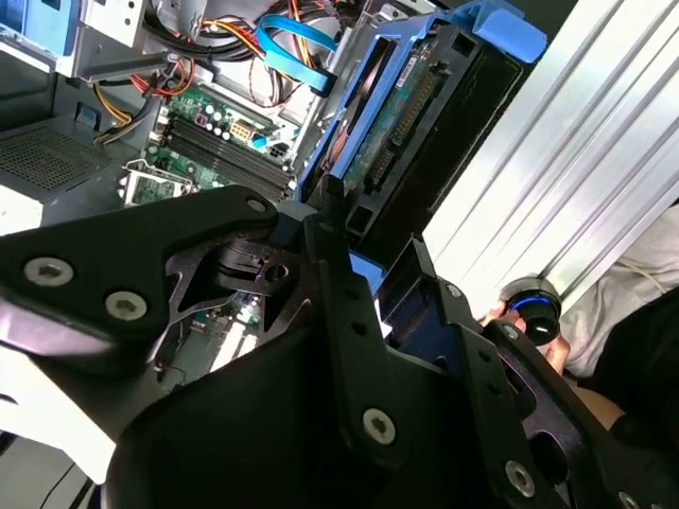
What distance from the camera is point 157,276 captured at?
0.247 feet

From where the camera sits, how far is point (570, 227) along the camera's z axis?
0.453 metres

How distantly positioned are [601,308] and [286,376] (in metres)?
0.824

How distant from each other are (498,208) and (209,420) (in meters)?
0.441

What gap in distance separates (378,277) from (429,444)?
2.53 inches

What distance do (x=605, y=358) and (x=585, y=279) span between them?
376 millimetres

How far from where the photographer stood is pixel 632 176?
1.378ft

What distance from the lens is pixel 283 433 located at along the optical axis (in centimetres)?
6.6

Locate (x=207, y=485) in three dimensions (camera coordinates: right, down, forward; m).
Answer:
(-0.017, 0.030, 0.054)

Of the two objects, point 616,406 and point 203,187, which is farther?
point 616,406

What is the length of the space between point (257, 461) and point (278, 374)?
0.017 m

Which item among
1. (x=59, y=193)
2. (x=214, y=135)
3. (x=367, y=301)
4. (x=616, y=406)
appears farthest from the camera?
(x=616, y=406)

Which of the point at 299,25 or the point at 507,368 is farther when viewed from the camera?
the point at 299,25

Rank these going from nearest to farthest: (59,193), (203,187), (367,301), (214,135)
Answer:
(367,301) → (59,193) → (214,135) → (203,187)

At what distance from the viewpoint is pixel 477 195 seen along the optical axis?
1.468 ft

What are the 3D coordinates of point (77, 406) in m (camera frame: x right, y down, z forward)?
(-0.039, 0.023, 0.062)

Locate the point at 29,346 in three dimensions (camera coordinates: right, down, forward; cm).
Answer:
(-4.7, 1.4, 6.3)

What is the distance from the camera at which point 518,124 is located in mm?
409

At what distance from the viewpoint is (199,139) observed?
0.422 m

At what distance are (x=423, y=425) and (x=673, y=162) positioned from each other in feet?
1.549

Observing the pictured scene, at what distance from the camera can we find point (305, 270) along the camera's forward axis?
10.3 centimetres

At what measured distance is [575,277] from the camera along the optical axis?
1.574ft

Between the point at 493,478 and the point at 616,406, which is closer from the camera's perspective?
the point at 493,478
